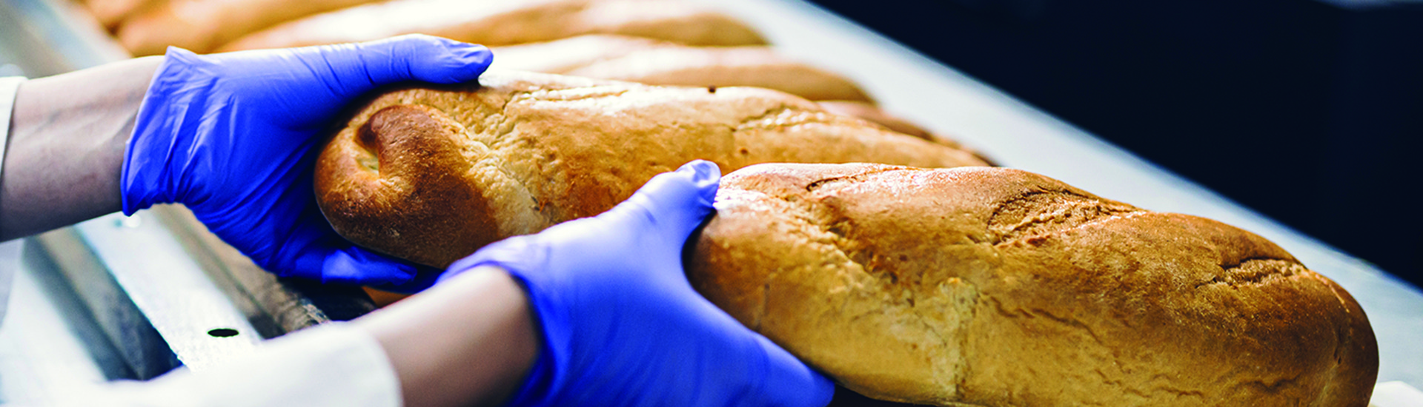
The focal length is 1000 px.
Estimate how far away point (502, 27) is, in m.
0.658
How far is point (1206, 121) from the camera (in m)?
0.841
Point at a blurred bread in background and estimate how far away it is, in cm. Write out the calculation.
Location: (676, 64)
Edges: (494, 50), (872, 101)
Size in the image = sqrt((872 - 494)**2 + (101 - 50)**2) = 381 px
Actual size ~ 23.8 cm
Distance from the camera = focal length * actual size / size in the image = 1000 * 23.8 / 381 = 62.5 cm
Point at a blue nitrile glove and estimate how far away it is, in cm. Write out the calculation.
Location: (270, 144)
Edges: (123, 198), (490, 58)
Size in the image = sqrt((490 - 123)**2 + (198 - 58)**2) = 393 px
Actual size ~ 15.6 cm
Distance from the camera = focal length * actual size / size in the image = 1000 * 15.6 / 393 = 39.7 cm
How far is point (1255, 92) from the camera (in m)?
0.788
